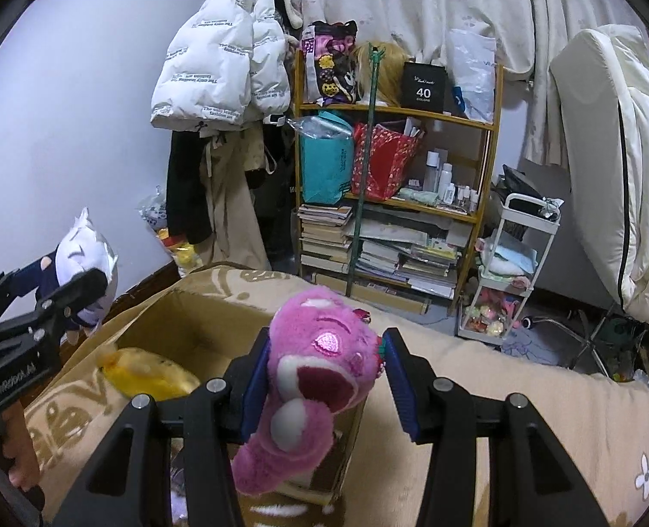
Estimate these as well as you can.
Q1. Using depth, how far is the spot at (160, 110) from the spot at (543, 191)? Answer in cm.
A1. About 136.9 cm.

Q2. Using depth, how far is the spot at (273, 159) from the spot at (546, 344)? Answer in cm.
A2. About 140.8 cm.

Q3. Using depth, how far is the spot at (317, 123) from the spot at (466, 79)? Answer in cm.
A3. About 52.4 cm.

Q4. Camera-wise, the spot at (543, 191) or the spot at (466, 79), which is closer?
A4. The spot at (466, 79).

Q5. How far away does the spot at (546, 344) sit from the point where this was shot? Answer in cm.
A5. About 79.6 cm.

